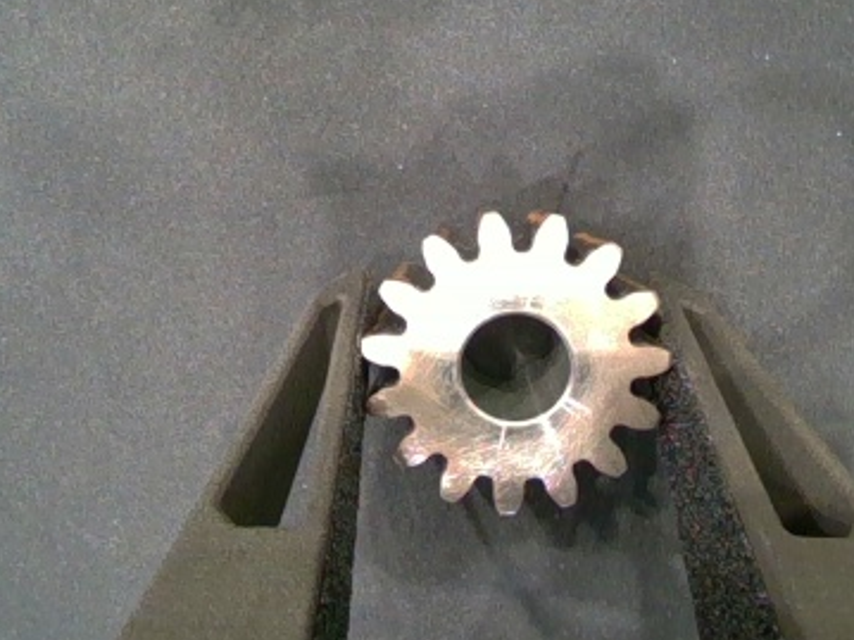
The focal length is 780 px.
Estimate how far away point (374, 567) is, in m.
0.136
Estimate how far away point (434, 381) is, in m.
0.110
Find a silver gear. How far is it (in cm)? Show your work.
Location: (512, 284)
Opposite edges: (425, 239), (601, 473)
Size in the image = sqrt((601 - 425)**2 + (473 - 239)**2) = 293 px
Real size ~ 4.2 cm
Distance from the camera = focal length * real size / size in the image = 780 * 4.2 / 293 = 11.2 cm
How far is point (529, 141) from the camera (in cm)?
12.2
